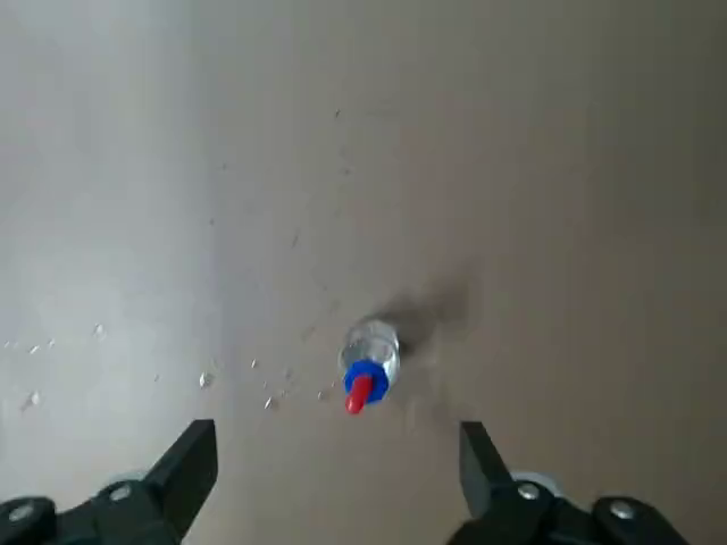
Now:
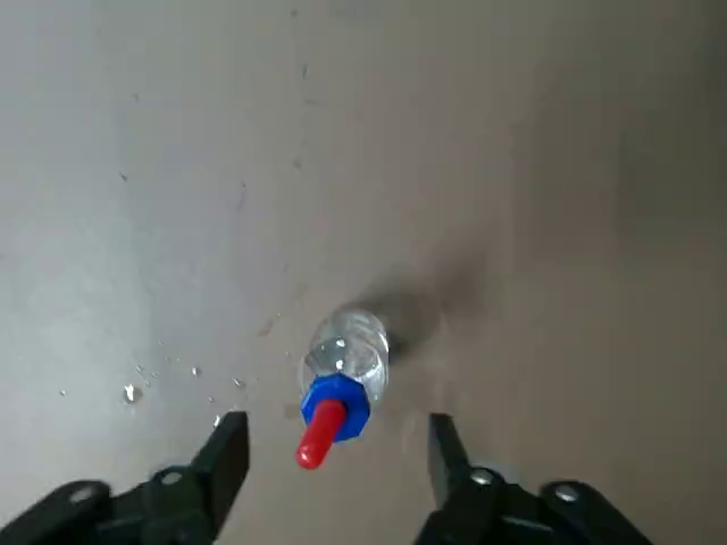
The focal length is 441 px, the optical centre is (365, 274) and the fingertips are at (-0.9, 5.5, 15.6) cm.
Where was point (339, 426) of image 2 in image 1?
[369, 392]
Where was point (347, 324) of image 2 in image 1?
[370, 329]
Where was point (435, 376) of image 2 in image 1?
[432, 370]
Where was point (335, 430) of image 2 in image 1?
[367, 394]
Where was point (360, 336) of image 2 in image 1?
[380, 337]
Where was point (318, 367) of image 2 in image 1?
[350, 358]
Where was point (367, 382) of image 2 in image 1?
[386, 367]
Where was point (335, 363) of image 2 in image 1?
[364, 354]
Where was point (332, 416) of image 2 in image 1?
[365, 383]
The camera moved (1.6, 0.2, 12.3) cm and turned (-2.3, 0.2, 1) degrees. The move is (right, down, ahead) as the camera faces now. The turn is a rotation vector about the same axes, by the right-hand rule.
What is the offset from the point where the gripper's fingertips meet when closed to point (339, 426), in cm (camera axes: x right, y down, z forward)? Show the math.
Match in image 1: (369, 392)
Lens distortion: small
Corrected for the turn = (369, 392) rotated by (2.3, -0.2, -1) degrees = (369, 373)
Shift in y = 373 - 426 = -53 px
Pixels from centre = 373 - 274 = 99 px
Depth = (focal length × move down - pixels from centre × move ahead) / shift = (441 × 0.2 - 99 × 12.3) / (-53) = (88.2 - 1217.7) / (-53) = -1129.5 / (-53) = 21.3 cm
Right of the camera = (x - centre x) × depth / focal length = (339 - 365) × 21.3 / 441 = -1.3 cm
Down from the camera = (y - centre y) × depth / focal length = (426 - 274) × 21.3 / 441 = 7.3 cm
From the fingertips = (right, down, depth) - fingertips = (-1.3, 7.3, 21.3) - (-0.9, 5.5, 15.6) = (-0.4, 1.8, 5.7) cm
Between the fingers? no
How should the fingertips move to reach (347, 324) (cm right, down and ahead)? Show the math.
Match in image 1: (370, 329)
Lens distortion: small, but there's too little parallax to triangulate reliably
Depth by eye ≈ 29.3 cm
Right of the camera = (x - centre x) × depth / focal length = (347 - 365) × 29.3 / 441 = -1.2 cm
Down from the camera = (y - centre y) × depth / focal length = (324 - 274) × 29.3 / 441 = 3.3 cm
From the fingertips = (right, down, depth) - fingertips = (-1.2, 3.3, 29.3) - (-0.9, 5.5, 15.6) = (-0.3, -2.2, 13.7) cm
Between the fingers? no
